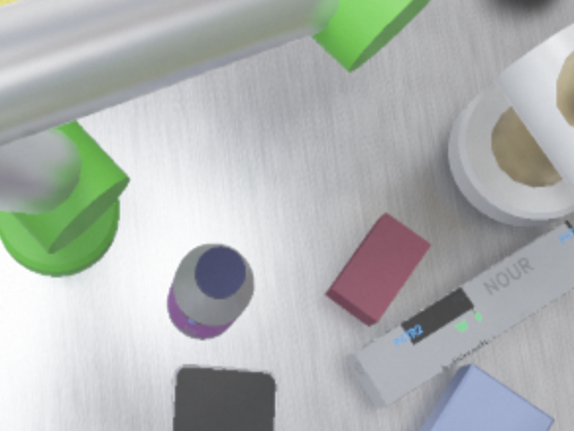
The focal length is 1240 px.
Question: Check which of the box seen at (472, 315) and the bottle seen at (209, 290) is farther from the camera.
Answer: The box.

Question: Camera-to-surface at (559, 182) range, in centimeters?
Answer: 91.1 centimetres.

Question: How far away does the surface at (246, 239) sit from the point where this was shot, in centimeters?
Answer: 90.6 centimetres.

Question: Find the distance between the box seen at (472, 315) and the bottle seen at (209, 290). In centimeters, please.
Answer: 22.0 centimetres.

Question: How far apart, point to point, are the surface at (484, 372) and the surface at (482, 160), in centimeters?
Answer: 14.8 centimetres.

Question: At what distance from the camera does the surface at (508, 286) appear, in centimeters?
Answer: 88.8 centimetres.

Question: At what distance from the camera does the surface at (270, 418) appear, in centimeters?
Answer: 87.5 centimetres.

